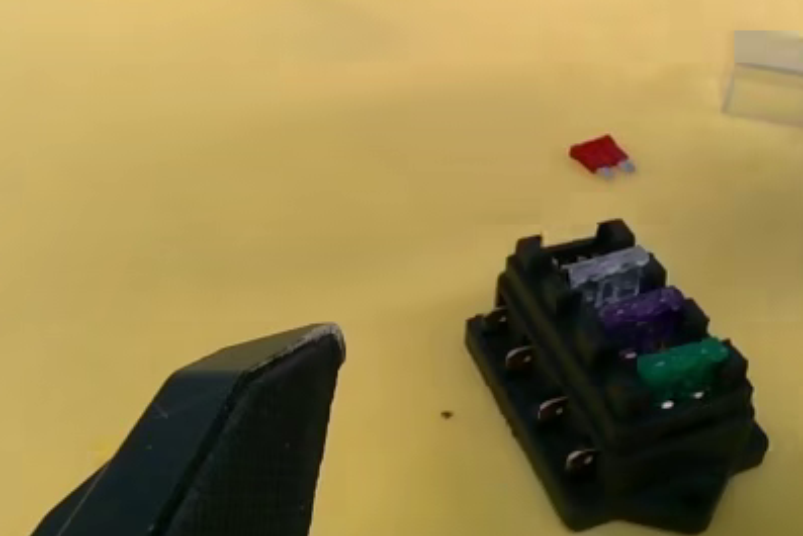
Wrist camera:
Should a planner that only sees the left half of the picture be able to grasp the black fuse box located at <628, 409>?
Answer:
no
If air were blown at the green fuse located at <682, 371> from the outside inward toward the photo's middle, which way would the green fuse located at <682, 371> be pushed, left or right?
Answer:
left
From which side should air be blown at the green fuse located at <682, 371> to move it away from the photo's middle, right or left?
Answer:
left
